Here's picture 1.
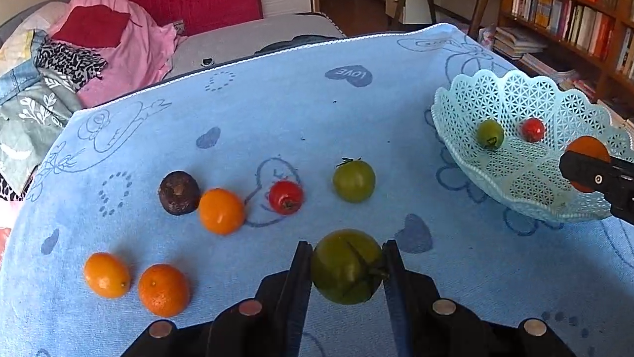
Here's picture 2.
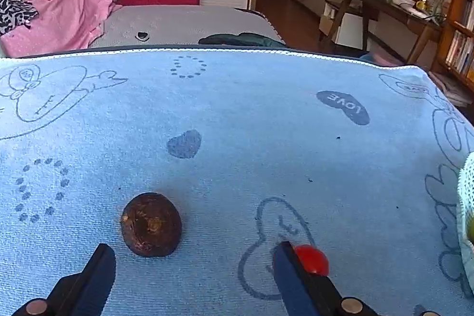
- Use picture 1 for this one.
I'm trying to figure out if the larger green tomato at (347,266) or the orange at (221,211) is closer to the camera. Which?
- It looks like the larger green tomato is nearer.
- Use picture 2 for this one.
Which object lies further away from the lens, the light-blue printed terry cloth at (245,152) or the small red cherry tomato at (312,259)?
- It would be the light-blue printed terry cloth.
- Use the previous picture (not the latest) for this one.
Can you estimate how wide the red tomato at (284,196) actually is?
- I'd estimate 1.2 in.
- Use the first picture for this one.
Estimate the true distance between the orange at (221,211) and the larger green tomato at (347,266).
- 6.0 in
